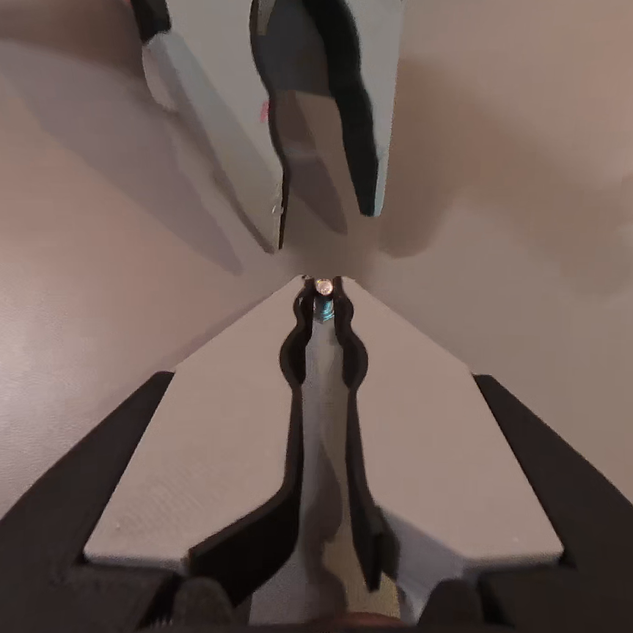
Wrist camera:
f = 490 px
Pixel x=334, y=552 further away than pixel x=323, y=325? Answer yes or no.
No

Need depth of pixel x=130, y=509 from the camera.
About 2.7 inches

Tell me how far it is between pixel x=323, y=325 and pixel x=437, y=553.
About 4.6 inches

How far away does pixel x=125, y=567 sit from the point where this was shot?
About 2.5 inches

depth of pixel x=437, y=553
About 2.5 inches

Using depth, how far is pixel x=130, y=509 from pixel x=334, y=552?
About 3.8 inches

